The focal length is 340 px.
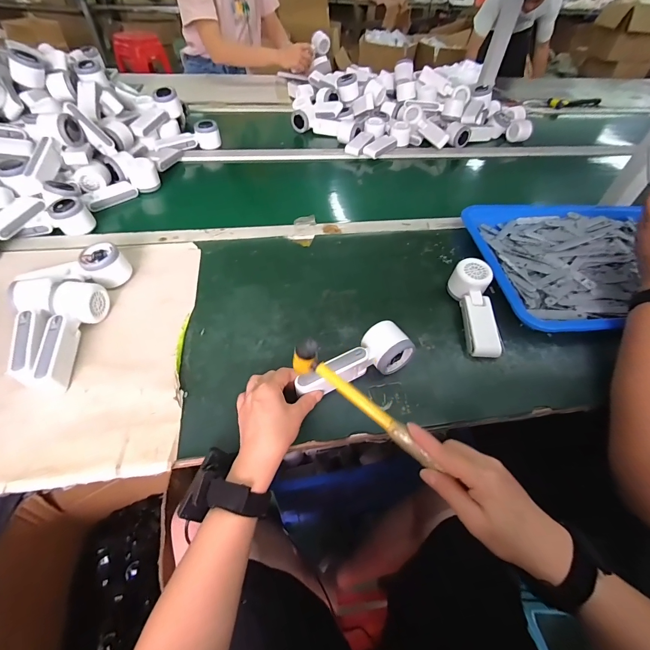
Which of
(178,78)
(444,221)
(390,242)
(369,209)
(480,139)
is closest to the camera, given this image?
(390,242)

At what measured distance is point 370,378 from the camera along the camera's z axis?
1.556ft

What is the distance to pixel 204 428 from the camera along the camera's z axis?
0.419 meters

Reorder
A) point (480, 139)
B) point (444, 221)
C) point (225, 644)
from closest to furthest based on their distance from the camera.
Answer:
point (225, 644)
point (444, 221)
point (480, 139)

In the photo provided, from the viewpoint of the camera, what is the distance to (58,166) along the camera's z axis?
689 mm

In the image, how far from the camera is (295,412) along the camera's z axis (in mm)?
384

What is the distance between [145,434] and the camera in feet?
1.329

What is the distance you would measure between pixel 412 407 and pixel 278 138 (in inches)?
70.60

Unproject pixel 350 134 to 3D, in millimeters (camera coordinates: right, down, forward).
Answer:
(74, -541, 957)

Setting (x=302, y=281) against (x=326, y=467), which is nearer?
(x=302, y=281)

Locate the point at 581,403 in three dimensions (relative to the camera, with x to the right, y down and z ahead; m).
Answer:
(0.365, 0.111, 0.478)

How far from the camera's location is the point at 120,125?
0.803 metres

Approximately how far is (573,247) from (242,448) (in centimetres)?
70.0

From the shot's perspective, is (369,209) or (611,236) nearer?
(611,236)

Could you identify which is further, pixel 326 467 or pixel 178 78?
pixel 178 78

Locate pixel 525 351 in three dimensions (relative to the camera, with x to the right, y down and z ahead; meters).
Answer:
(0.311, 0.041, 0.523)

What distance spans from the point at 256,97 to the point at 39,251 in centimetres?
115.9

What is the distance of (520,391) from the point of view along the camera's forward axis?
47.4 cm

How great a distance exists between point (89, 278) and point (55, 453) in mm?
283

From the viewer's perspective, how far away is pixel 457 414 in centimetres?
44.2

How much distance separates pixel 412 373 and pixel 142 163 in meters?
0.729

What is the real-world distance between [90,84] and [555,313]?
3.755 feet

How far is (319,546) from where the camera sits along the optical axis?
3.016 feet
